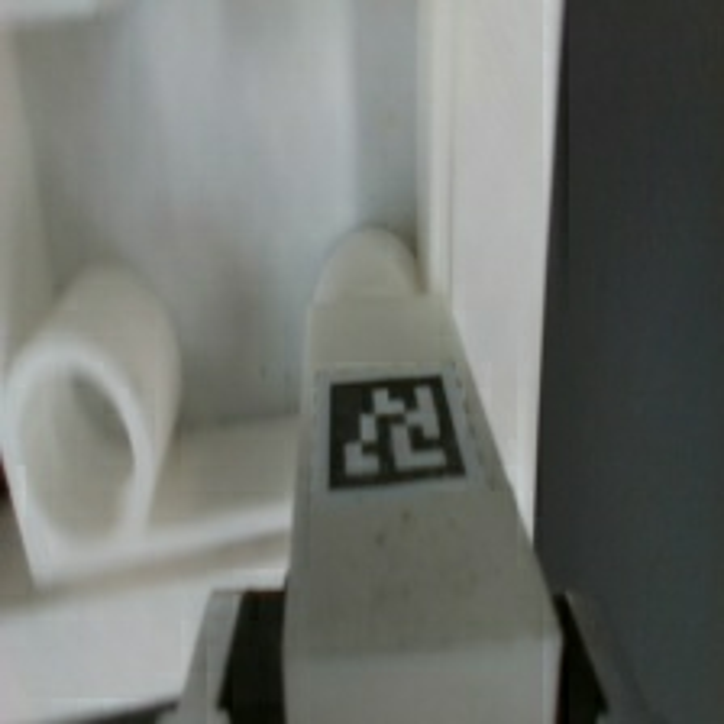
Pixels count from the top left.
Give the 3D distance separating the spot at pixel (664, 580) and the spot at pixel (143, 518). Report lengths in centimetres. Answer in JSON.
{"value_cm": 16.2}
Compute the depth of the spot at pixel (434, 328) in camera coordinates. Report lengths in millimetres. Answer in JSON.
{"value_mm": 98}
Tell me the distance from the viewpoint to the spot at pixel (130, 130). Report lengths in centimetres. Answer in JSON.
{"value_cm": 12.6}
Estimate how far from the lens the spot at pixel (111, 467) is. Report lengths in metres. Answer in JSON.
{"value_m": 0.133}
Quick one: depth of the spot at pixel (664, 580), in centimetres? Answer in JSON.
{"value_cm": 17.2}
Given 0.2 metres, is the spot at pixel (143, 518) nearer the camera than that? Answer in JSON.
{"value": true}
